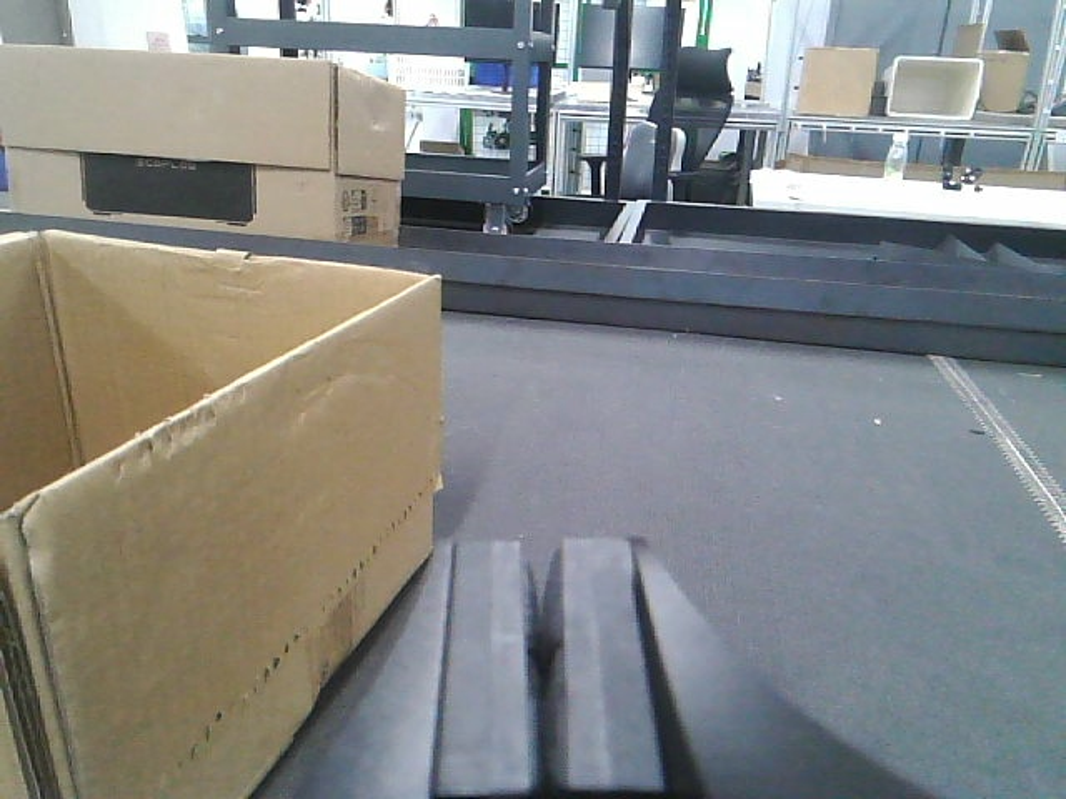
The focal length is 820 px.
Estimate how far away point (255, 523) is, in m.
0.340
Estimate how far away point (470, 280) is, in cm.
99.9
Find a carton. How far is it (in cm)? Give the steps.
Location: (264, 145)
Endpoints: (193, 226), (206, 53)
Size in pixels = √((206 − 193)² + (226 − 53)²) = 173 px
Real size ≈ 23.2 cm
Distance from the camera = focal length × real size ÷ size in pixels = 820 × 23.2 ÷ 173 = 110.0 cm
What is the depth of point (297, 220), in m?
1.095
